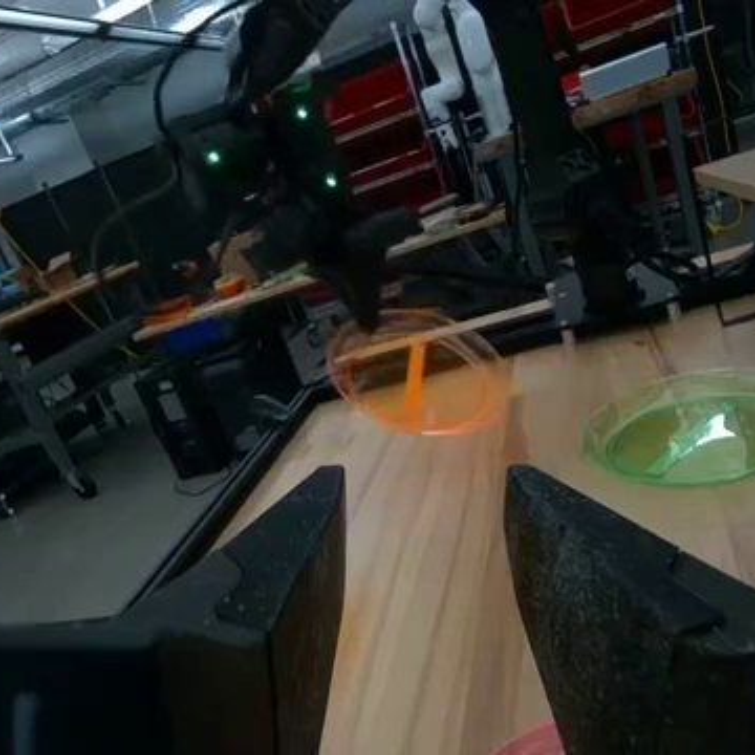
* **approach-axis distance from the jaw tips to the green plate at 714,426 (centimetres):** 34
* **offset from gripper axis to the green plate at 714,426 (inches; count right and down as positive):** 9, 5
